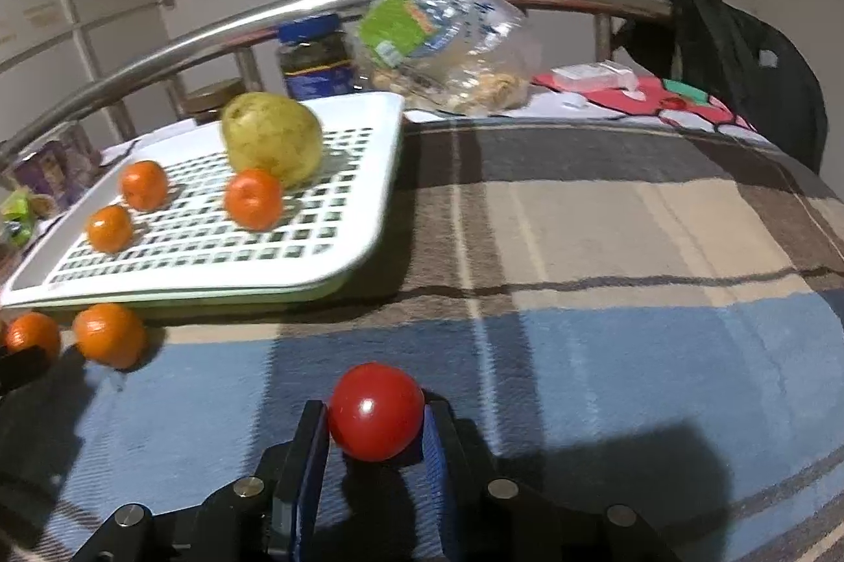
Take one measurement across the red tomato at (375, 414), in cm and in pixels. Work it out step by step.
True span ≈ 3.1 cm
Edge pixels: (364, 462), (387, 365)
Apparent span = √((387 − 364)² + (462 − 365)²) = 100 px
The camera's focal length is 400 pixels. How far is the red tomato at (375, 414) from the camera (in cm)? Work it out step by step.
Depth = focal length × true span / apparent span = 400 × 3.1 / 100 = 12.4 cm
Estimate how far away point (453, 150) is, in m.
0.29
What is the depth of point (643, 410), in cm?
12.3
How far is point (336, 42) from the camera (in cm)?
30.9
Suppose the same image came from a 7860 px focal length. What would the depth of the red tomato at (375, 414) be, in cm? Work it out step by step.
Depth = focal length × true span / apparent span = 7860 × 3.1 / 100 = 243.7 cm
